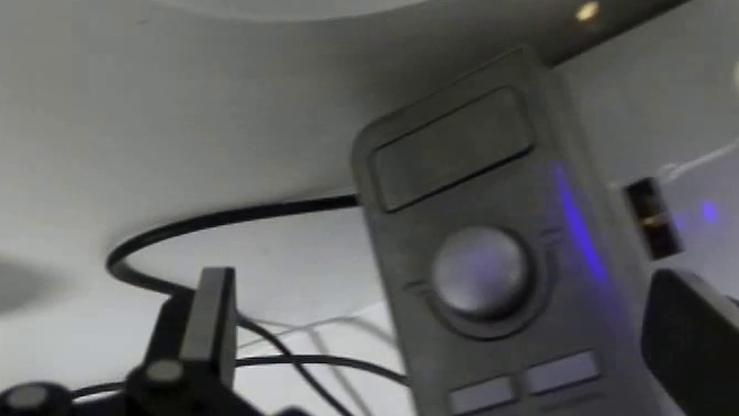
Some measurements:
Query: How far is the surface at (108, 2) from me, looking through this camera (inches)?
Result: Around 8.6in.
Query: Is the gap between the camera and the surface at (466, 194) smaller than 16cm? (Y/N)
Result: N.
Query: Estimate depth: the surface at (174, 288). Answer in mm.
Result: Around 458mm.
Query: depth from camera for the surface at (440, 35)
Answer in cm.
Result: Around 28.5cm.
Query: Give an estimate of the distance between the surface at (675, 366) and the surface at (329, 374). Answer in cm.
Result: Around 48.7cm.
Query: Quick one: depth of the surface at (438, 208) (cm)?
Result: Around 27.9cm.
